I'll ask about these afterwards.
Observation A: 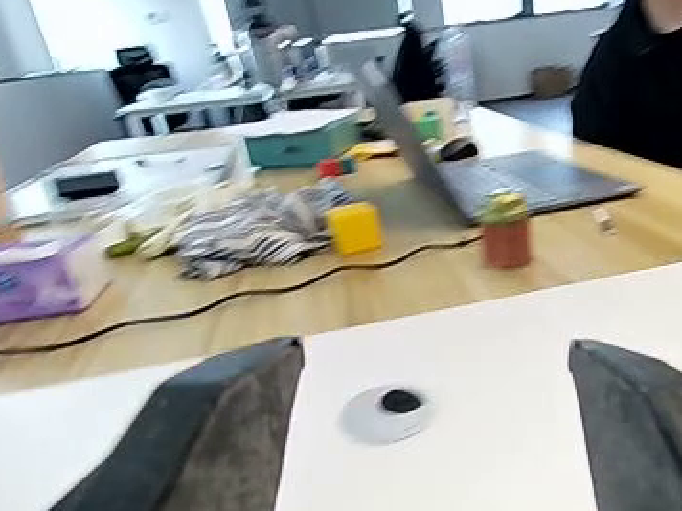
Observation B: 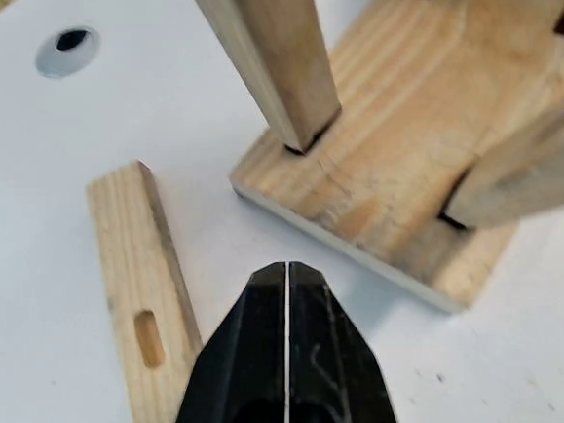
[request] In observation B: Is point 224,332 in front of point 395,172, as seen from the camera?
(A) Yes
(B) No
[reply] A
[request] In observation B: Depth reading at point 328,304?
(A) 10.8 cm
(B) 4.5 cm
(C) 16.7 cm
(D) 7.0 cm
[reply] D
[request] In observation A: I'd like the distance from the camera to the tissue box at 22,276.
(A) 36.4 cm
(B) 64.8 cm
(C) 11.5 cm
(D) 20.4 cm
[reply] B
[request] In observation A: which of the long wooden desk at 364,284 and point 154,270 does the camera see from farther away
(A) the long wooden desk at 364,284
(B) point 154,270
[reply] B
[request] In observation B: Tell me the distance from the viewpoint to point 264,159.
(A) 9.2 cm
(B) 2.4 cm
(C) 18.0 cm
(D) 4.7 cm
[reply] C
